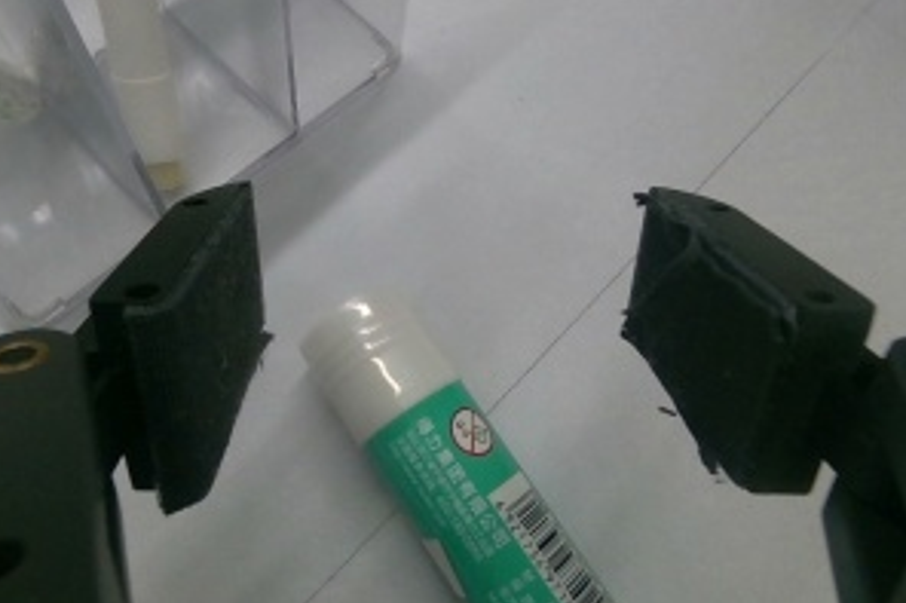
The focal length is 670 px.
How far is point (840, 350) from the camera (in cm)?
7.7
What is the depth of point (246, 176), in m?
0.17
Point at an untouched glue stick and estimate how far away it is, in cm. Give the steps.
Position in the image: (460, 491)
Edge pixels: (413, 526), (513, 456)
Size in pixels = sqrt((513 - 413)^2 + (526 - 456)^2) = 122 px
Real size ≈ 2.4 cm
Distance = focal length * real size / size in pixels = 670 * 2.4 / 122 = 13.2 cm
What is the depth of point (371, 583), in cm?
14.0
